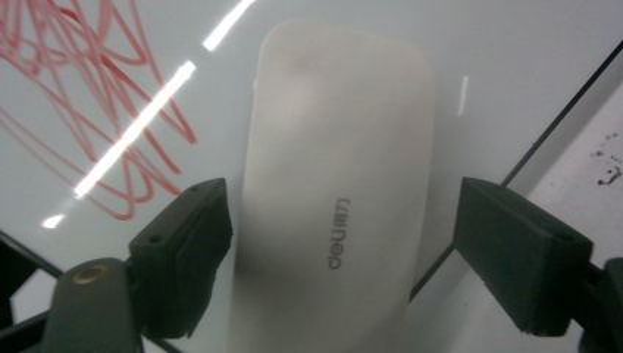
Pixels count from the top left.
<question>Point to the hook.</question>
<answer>Can't see any hook</answer>
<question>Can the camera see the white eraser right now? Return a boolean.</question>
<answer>True</answer>
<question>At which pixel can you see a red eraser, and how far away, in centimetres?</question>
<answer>Not in the image</answer>
